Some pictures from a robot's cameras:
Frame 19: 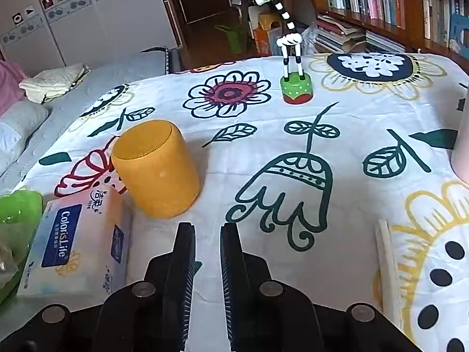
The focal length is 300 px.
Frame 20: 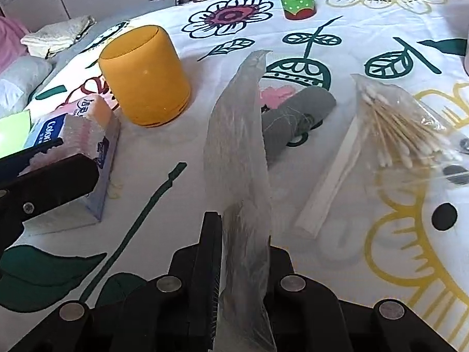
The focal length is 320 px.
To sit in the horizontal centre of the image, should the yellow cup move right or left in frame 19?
right
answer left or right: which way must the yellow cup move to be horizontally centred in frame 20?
right
